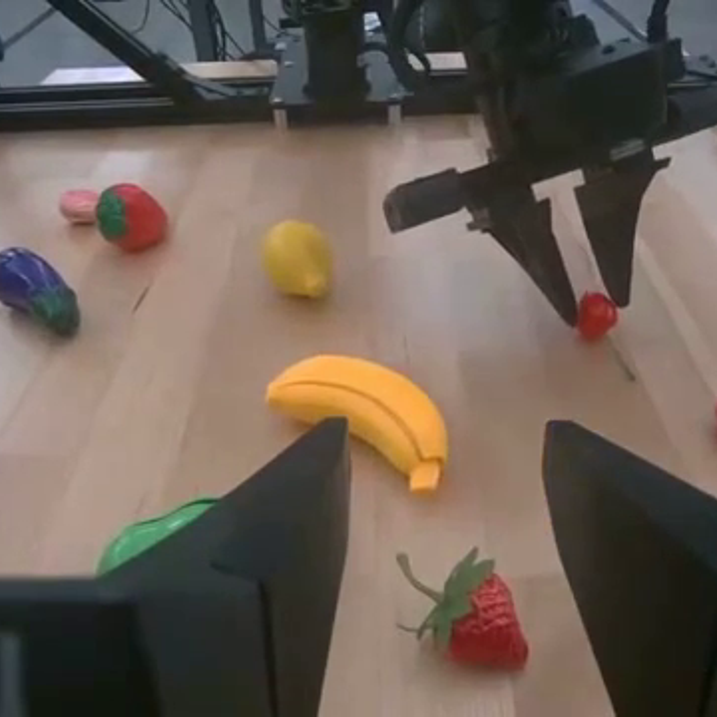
Operator: Relative to the red strawberry @ <475, 626>, is steering to the left a move toward or away from it?
Robot: away from
Operator: If you trim the photo inward from its right edge, which gets cut off first, the red strawberry @ <475, 626> or the banana?
Robot: the red strawberry
Operator: If the red strawberry @ <475, 626> and the pear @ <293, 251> were lined up directly in front of the lens without changing how far each is from it, which would stay fully visible, the red strawberry @ <475, 626> or the pear?
Robot: the red strawberry
